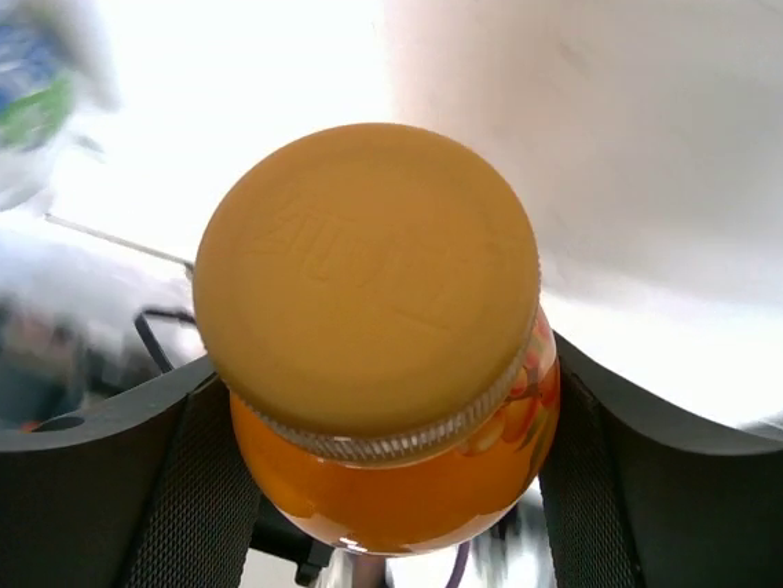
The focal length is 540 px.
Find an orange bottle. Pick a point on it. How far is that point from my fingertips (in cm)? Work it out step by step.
Where the fingertips would meet: pixel (405, 325), depth ≈ 14.9 cm
Orange bottle: pixel (374, 327), depth ≈ 7.0 cm
Forward = object depth - fingertip depth = 7.0 - 14.9 = -7.9 cm
Right of the fingertips ≈ -0.1 cm
Down from the fingertips ≈ -0.9 cm
Total distance = √(forward² + right² + down²) = √((-7.9)² + (-0.1)² + (-0.9)²) = 8.0 cm
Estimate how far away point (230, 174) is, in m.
0.223
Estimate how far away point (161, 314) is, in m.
0.380
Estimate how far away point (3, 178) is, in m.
0.163
